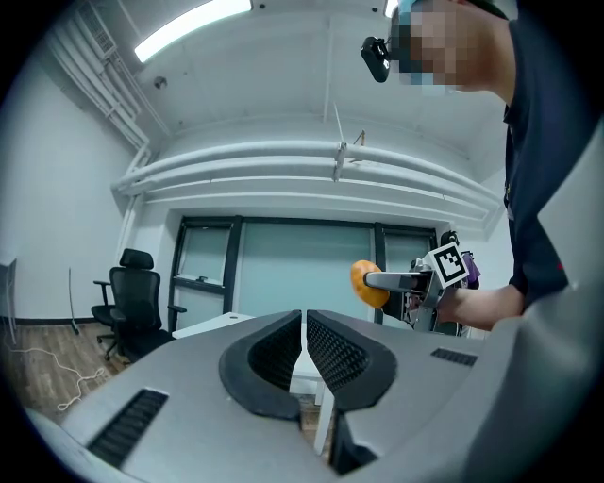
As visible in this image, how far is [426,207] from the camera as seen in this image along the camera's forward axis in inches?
55.69

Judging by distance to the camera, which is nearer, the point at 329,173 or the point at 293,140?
the point at 329,173

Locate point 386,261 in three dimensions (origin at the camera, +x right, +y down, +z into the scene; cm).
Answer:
(100.5, 25.4, 157.6)

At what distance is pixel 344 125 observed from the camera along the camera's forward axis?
5.183 ft

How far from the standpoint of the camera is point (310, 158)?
1110 millimetres

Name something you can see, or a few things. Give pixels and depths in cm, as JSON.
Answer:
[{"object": "food", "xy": [369, 295], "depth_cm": 22.8}]

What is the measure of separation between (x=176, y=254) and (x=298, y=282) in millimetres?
1718

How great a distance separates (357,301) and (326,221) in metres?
1.005

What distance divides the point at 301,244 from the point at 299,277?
1.255 ft

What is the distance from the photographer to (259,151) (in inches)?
37.45

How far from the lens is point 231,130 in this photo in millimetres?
1586

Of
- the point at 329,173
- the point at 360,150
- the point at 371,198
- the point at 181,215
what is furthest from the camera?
the point at 181,215

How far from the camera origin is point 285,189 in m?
1.430

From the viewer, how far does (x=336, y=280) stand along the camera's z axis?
61.22 inches

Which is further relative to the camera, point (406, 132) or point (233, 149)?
point (406, 132)

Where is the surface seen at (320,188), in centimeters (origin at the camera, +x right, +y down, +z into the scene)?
(17.2, -53.8, 139.3)

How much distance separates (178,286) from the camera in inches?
60.90

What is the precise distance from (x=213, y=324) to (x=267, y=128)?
7.251 ft
